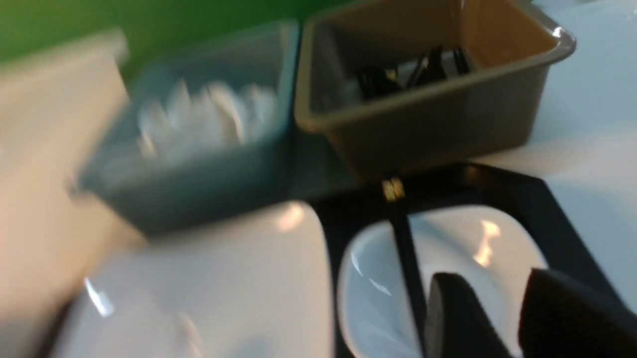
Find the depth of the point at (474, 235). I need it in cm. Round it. 31 cm
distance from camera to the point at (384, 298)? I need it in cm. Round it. 31 cm
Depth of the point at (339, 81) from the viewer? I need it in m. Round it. 0.62 m
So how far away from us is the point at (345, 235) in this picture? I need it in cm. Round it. 39 cm
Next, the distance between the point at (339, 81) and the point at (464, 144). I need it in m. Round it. 0.26 m
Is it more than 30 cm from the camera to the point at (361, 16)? Yes
